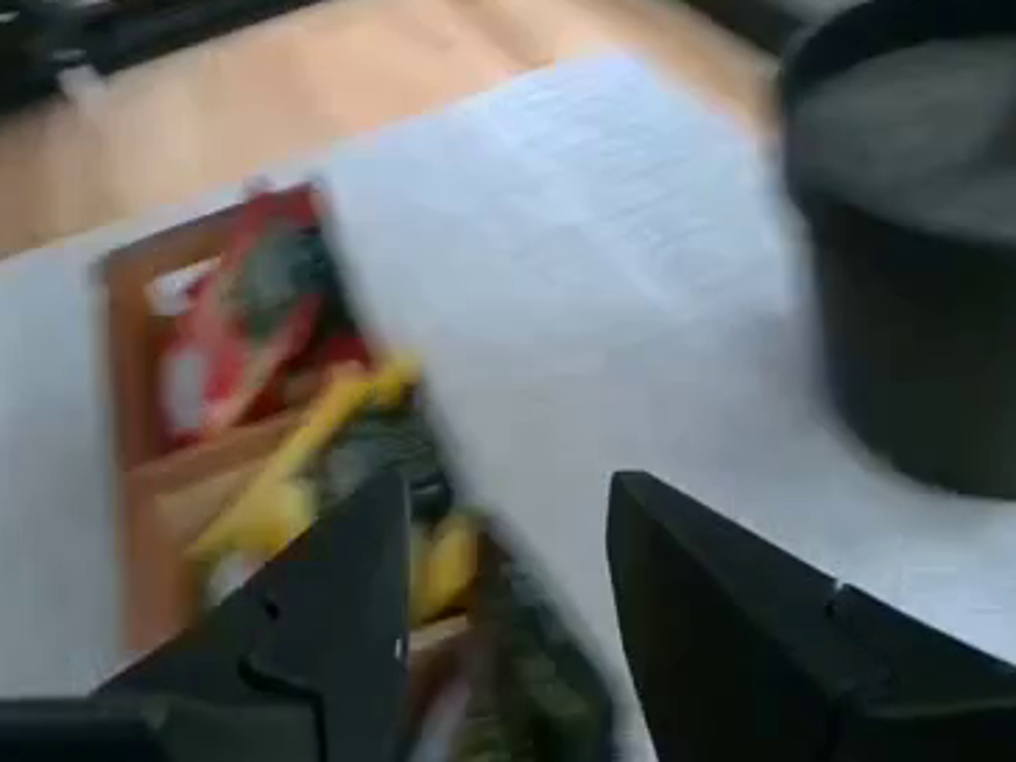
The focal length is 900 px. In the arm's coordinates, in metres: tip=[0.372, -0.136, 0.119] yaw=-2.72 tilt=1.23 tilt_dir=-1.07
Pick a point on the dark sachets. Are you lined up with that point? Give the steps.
Dark sachets: at (503, 701)
Where the gripper would land if it went straight down: (568, 692)
Error right in the picture ≈ -0.011 m
Error up in the picture ≈ 0.004 m
Picture right, in the arm's axes = (cos(yaw), sin(yaw)) = (cos(-2.72), sin(-2.72)) = (-0.912, -0.409)
Picture up, in the arm's axes = (-sin(yaw), cos(yaw)) = (0.409, -0.912)
Move = error right × picture right + error up × picture up = -0.011 × (-0.912, -0.409) + 0.004 × (0.409, -0.912) = (0.012, 0.001) m
Goal = tip + move = (0.372, -0.136) + (0.012, 0.001) = (0.384, -0.135) m
Distance to move = √(0.012² + 0.001²) = 0.012 m
Lined up (within 0.02 m)? 0.012 < 0.02, so yes
